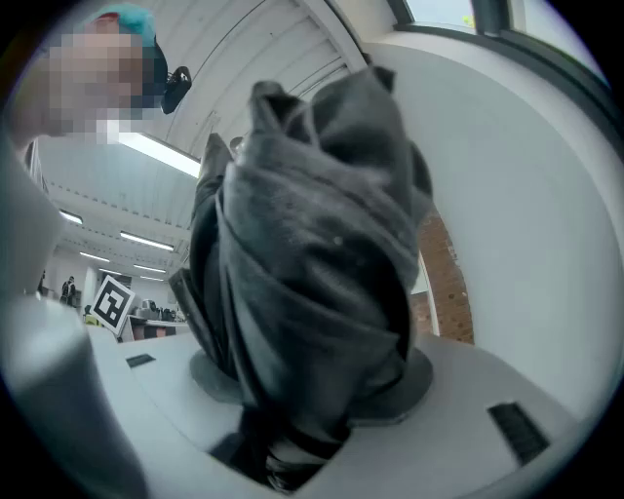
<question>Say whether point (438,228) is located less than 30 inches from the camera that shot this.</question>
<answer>no</answer>
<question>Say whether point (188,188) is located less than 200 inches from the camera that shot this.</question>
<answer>yes</answer>
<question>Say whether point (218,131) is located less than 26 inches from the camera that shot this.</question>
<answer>no</answer>
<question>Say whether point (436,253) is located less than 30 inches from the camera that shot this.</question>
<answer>no</answer>
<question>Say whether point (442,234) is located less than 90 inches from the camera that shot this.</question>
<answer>yes</answer>
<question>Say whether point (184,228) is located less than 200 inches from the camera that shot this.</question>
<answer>yes</answer>
